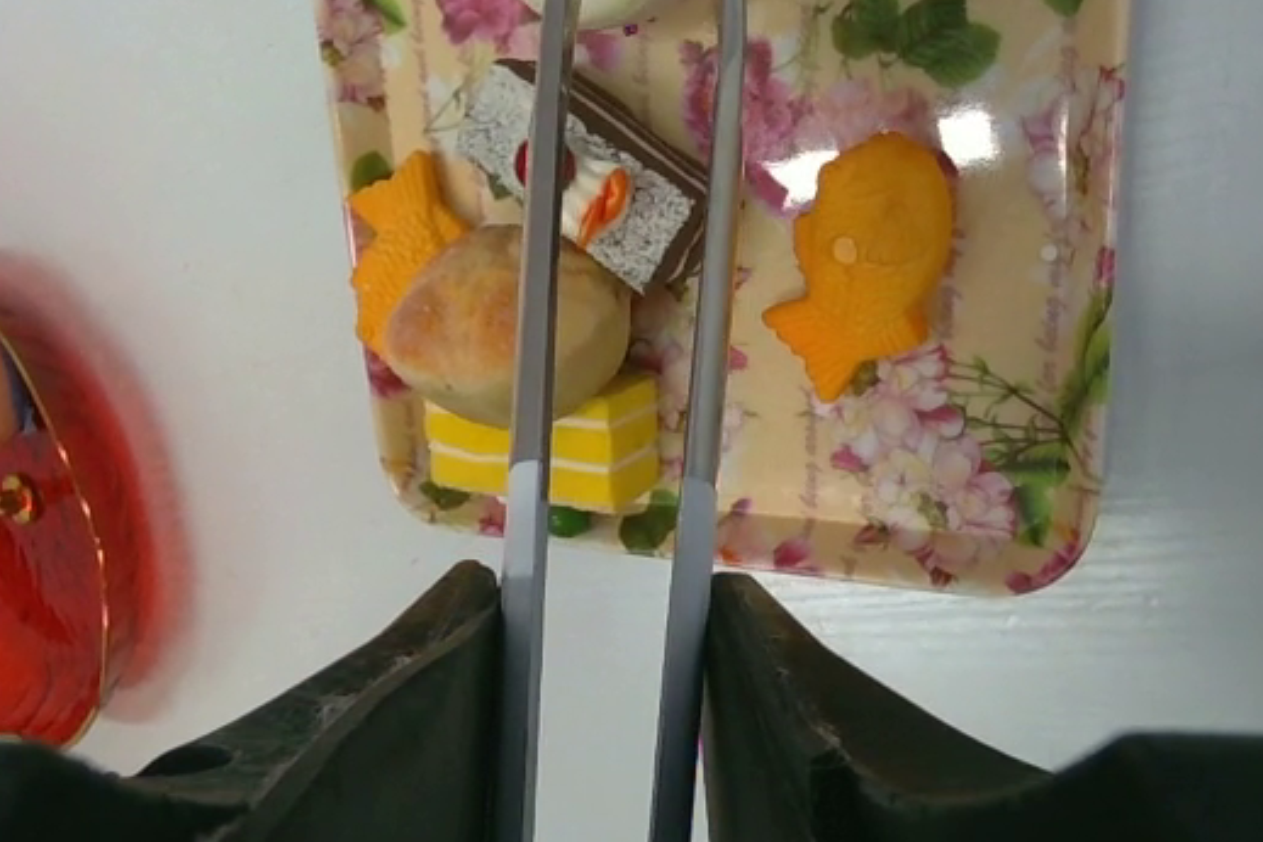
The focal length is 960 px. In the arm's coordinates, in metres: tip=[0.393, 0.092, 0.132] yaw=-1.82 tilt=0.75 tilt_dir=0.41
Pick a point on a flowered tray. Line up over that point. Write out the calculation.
Flowered tray: at (974, 35)
Going straight down, the gripper lands at: (838, 421)
Error right in the picture: about 0.025 m
Error up in the picture: about 0.091 m
Picture right, in the arm's axes = (cos(yaw), sin(yaw)) = (cos(-1.82), sin(-1.82)) = (-0.247, -0.969)
Picture up, in the arm's axes = (-sin(yaw), cos(yaw)) = (0.969, -0.247)
Move = error right * picture right + error up * picture up = 0.025 * (-0.247, -0.969) + 0.091 * (0.969, -0.247) = (0.082, -0.047) m
Goal = tip + move = (0.393, 0.092) + (0.082, -0.047) = (0.475, 0.045) m
Distance to move = sqrt(0.082^2 + (-0.047)^2) = 0.095 m
Already lined up (within 0.02 m)? 0.095 >= 0.02, so no
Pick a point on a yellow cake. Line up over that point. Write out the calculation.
Yellow cake: at (607, 441)
Going straight down, the gripper lands at: (838, 421)
Error right in the picture: about -0.052 m
Error up in the picture: about -0.006 m
Picture right, in the arm's axes = (cos(yaw), sin(yaw)) = (cos(-1.82), sin(-1.82)) = (-0.247, -0.969)
Picture up, in the arm's axes = (-sin(yaw), cos(yaw)) = (0.969, -0.247)
Move = error right * picture right + error up * picture up = -0.052 * (-0.247, -0.969) + (-0.006) * (0.969, -0.247) = (0.007, 0.052) m
Goal = tip + move = (0.393, 0.092) + (0.007, 0.052) = (0.400, 0.144) m
Distance to move = sqrt(0.007^2 + 0.052^2) = 0.052 m
Already lined up (within 0.02 m)? 0.052 >= 0.02, so no
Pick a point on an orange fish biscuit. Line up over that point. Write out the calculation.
Orange fish biscuit: at (872, 242)
Going straight down, the gripper lands at: (838, 421)
Error right in the picture: about 0.011 m
Error up in the picture: about 0.047 m
Picture right, in the arm's axes = (cos(yaw), sin(yaw)) = (cos(-1.82), sin(-1.82)) = (-0.247, -0.969)
Picture up, in the arm's axes = (-sin(yaw), cos(yaw)) = (0.969, -0.247)
Move = error right * picture right + error up * picture up = 0.011 * (-0.247, -0.969) + 0.047 * (0.969, -0.247) = (0.043, -0.022) m
Goal = tip + move = (0.393, 0.092) + (0.043, -0.022) = (0.436, 0.070) m
Distance to move = sqrt(0.043^2 + (-0.022)^2) = 0.048 m
Already lined up (within 0.02 m)? 0.048 >= 0.02, so no
